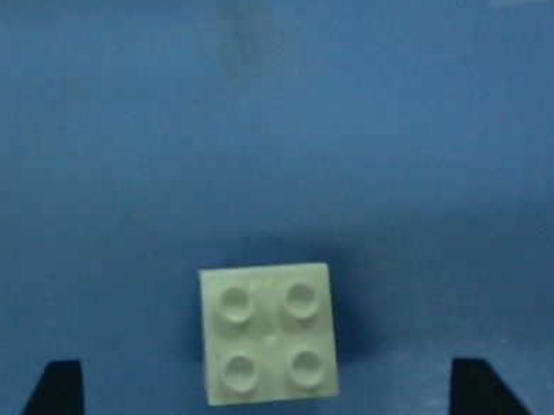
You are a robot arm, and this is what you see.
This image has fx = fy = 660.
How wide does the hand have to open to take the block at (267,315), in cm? about 3.3 cm
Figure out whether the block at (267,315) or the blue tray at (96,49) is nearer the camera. the block
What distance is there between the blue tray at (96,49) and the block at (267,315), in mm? about 93 mm
